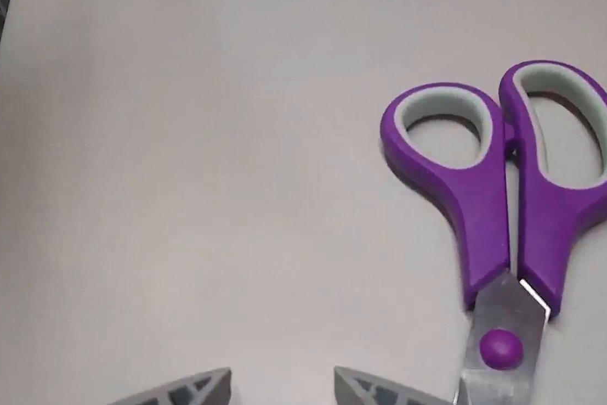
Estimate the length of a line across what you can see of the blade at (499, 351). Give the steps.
Actual size ≈ 1.6 cm
Edges: (466, 344), (537, 360)
Apparent size = √((537 - 466)² + (360 - 344)²) = 73 px
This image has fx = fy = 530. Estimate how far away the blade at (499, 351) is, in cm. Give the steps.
Distance from the camera = focal length × actual size / apparent size = 530 × 1.6 / 73 = 11.6 cm
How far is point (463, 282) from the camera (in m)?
0.143
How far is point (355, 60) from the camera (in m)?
0.235
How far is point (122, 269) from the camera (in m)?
0.176
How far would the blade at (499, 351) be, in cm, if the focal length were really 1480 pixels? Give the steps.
Distance from the camera = focal length × actual size / apparent size = 1480 × 1.6 / 73 = 32.4 cm
